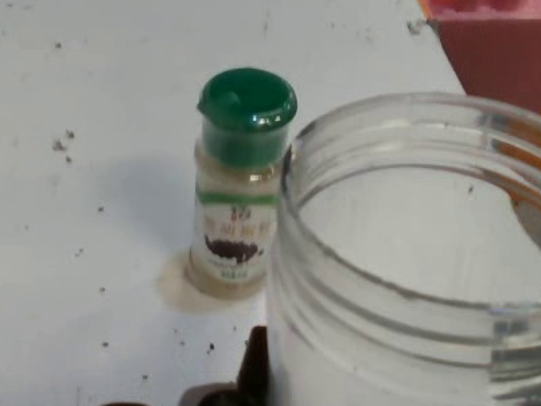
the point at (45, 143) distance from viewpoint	42.7 centimetres
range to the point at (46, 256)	37.3 centimetres
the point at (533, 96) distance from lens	109.5 centimetres
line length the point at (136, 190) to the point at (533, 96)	81.2 centimetres
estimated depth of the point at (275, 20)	52.5 centimetres
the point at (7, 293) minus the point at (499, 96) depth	-72.6 centimetres
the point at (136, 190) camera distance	40.8 centimetres
